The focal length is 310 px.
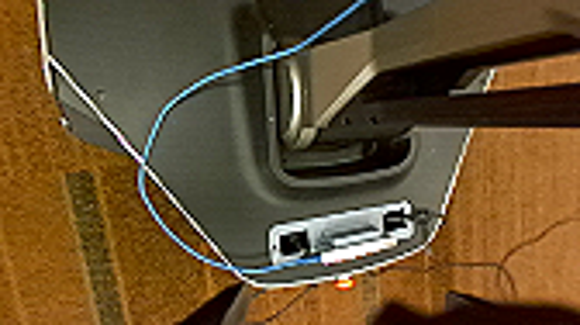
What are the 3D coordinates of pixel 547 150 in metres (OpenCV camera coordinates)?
(0.876, -0.043, 1.066)

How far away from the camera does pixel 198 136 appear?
36.8cm

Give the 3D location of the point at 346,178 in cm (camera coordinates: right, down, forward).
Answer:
(7.4, 2.0, 40.7)

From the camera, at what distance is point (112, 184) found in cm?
64.7

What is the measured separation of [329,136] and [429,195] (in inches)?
9.30

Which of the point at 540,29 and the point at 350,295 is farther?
the point at 350,295

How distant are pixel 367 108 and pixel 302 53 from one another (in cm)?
10.1

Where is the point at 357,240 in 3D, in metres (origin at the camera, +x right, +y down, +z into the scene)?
(0.090, 0.104, 0.420)

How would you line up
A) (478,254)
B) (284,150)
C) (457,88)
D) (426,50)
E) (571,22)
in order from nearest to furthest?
(571,22)
(426,50)
(457,88)
(284,150)
(478,254)

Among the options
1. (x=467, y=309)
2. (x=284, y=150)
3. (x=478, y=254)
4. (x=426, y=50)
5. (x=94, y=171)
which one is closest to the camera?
(x=467, y=309)

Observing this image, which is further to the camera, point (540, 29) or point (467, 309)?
point (540, 29)

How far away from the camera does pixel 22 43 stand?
1.864 ft

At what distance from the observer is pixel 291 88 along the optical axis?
1.092 ft

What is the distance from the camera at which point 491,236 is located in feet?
3.37

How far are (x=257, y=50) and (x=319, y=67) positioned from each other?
0.11 meters

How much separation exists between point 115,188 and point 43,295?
0.842ft

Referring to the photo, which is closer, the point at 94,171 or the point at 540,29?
the point at 540,29

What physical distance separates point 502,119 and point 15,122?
74.9cm

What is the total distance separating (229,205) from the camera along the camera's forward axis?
385 millimetres

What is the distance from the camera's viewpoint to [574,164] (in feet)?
3.63

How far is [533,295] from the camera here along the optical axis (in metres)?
1.11

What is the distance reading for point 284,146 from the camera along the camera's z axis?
0.40 m

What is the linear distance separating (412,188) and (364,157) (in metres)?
0.09
